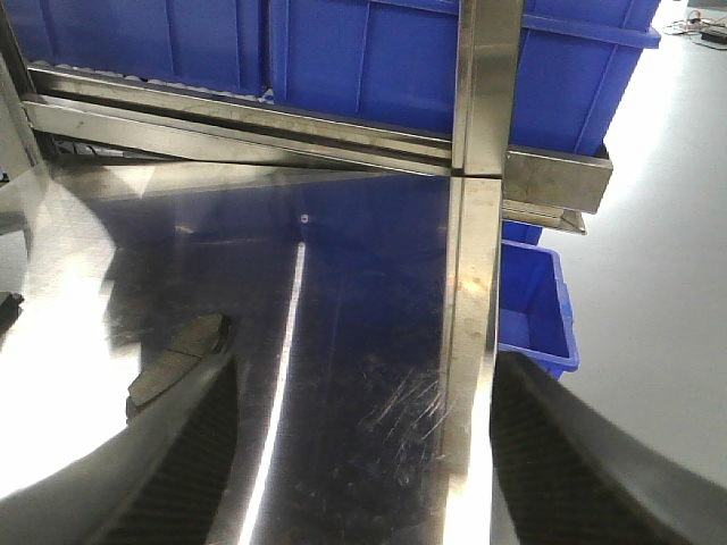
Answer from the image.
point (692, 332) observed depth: 150.3 cm
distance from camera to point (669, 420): 129.1 cm
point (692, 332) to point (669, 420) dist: 32.4 cm
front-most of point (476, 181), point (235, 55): point (476, 181)
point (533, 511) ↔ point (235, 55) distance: 79.6 cm
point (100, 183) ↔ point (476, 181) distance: 45.9 cm
